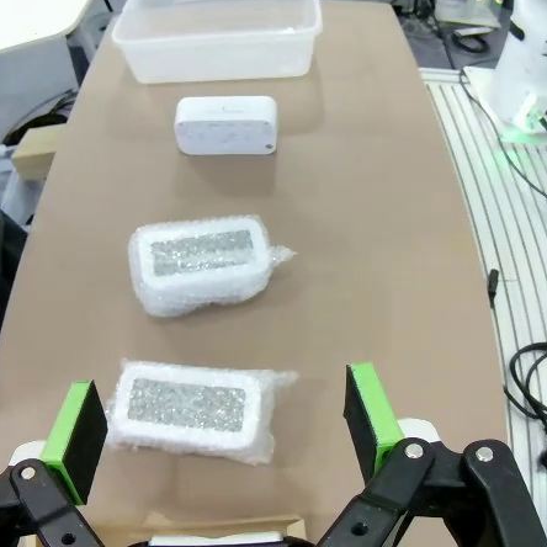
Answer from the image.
> Tell me how long the unwrapped white clock located at (226, 126) is, end to end. Roughly is fine. Tell me briefly.
I make the unwrapped white clock located at (226, 126) about 5 inches.
> How wide should I open the fingers to get around the unwrapped white clock located at (226, 126)? Roughly is fine. Tell me briefly.
The unwrapped white clock located at (226, 126): about 3 inches.
